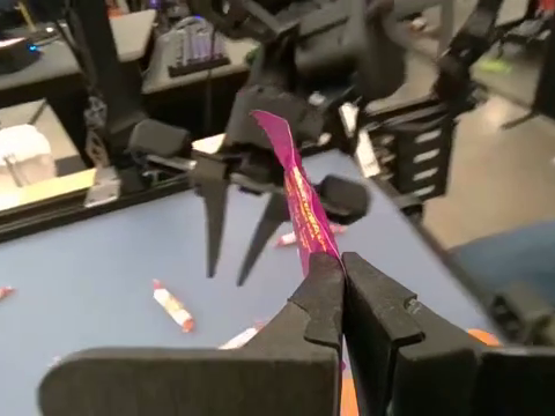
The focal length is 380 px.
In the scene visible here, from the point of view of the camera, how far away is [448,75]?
2.188 feet

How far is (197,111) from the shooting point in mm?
967

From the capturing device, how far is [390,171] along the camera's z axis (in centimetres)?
74.2

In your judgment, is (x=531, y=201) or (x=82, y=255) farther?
(x=531, y=201)

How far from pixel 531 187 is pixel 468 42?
1332 mm

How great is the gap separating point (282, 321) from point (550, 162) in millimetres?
2174

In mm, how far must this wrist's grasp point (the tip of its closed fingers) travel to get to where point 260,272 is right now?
367

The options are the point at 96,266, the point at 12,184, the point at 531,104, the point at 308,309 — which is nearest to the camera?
the point at 308,309

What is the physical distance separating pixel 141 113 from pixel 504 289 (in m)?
0.542

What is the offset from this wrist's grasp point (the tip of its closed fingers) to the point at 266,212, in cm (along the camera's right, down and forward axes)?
(-2.6, -1.7, 19.1)

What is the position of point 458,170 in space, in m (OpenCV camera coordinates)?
(0.921, -0.192, 1.842)

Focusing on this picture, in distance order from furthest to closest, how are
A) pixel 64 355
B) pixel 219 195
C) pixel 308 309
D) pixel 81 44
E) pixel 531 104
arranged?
pixel 531 104 > pixel 81 44 > pixel 64 355 > pixel 219 195 > pixel 308 309

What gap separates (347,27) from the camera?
0.849 ft

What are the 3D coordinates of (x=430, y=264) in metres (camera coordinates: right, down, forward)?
(0.180, 0.066, 0.427)

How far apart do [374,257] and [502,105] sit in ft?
7.749

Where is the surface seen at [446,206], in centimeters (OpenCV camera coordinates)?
(77.1, -0.8, 165.0)

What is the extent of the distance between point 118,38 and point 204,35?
0.783 ft

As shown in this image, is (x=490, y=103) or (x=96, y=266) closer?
(x=96, y=266)

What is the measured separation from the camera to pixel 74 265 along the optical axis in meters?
0.547

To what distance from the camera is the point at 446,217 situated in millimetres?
1596

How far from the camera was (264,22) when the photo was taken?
0.281m

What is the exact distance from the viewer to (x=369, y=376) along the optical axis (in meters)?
0.075

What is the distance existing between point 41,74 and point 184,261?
69.3 cm

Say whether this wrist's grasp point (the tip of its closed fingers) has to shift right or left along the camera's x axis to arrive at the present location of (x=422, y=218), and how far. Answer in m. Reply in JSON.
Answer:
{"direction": "right", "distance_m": 0.188}

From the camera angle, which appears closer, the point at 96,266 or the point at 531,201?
the point at 96,266

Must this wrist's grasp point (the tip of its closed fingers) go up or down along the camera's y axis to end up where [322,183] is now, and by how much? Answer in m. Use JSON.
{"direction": "up", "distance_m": 0.040}

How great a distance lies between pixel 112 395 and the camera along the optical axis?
0.123 feet
